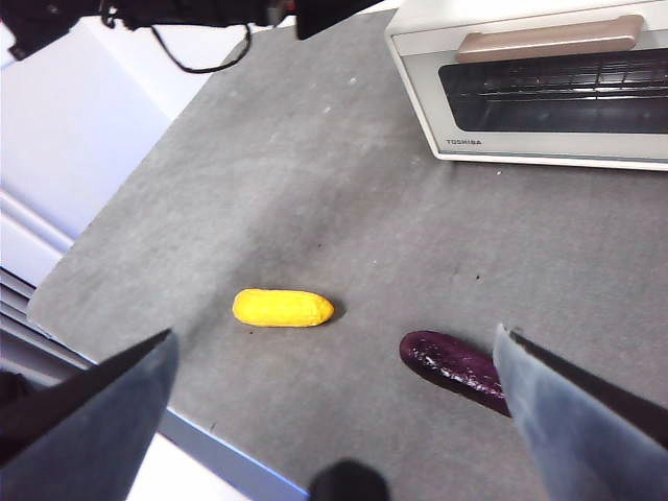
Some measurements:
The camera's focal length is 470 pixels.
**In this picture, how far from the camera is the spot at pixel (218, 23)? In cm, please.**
35.1cm

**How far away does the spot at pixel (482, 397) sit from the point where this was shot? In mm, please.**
394mm

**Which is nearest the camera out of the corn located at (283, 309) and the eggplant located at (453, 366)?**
the eggplant

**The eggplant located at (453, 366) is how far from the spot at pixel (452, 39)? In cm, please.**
28.9cm

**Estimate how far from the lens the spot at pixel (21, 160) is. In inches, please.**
53.9in

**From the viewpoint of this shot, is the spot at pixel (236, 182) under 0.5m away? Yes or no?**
no

